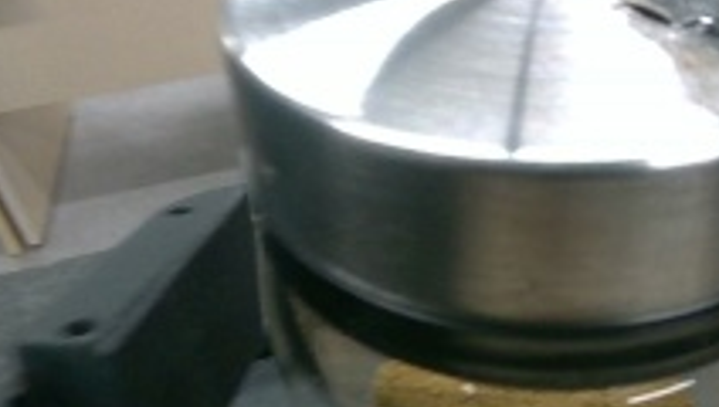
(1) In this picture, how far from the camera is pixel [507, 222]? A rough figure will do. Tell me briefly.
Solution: Around 0.06 m.
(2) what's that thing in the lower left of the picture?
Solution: it's a dark grey block-like part with small round holes in its top.
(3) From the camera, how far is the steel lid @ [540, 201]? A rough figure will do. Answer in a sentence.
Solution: Its depth is about 0.06 m.
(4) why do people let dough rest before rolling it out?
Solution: resting relaxes the gluten so the dough stretches without springing back.
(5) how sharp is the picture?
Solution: pretty blurry and soft
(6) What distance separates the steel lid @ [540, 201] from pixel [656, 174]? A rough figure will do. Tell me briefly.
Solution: Somewhere around 0.01 m.
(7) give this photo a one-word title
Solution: metallic
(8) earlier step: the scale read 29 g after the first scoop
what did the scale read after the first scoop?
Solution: 29 g
